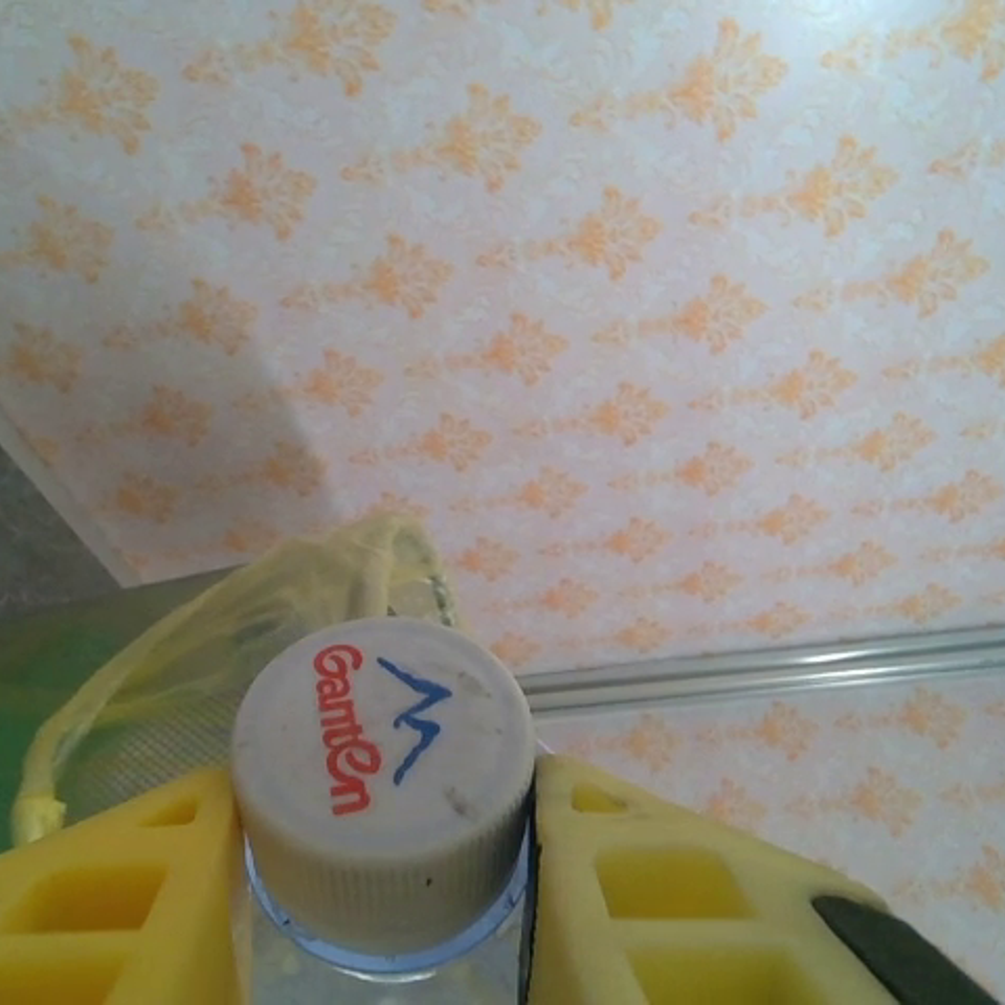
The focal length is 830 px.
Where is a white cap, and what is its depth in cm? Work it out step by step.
Location: (384, 738)
Endpoints: (383, 618), (383, 953)
Size in pixels = 953 − 618 = 335 px
Physical size ≈ 3.5 cm
Distance = focal length × physical size ÷ size in pixels = 830 × 3.5 ÷ 335 = 8.7 cm
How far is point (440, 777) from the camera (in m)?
0.079
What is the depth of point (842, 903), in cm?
6.1
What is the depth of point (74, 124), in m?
0.430
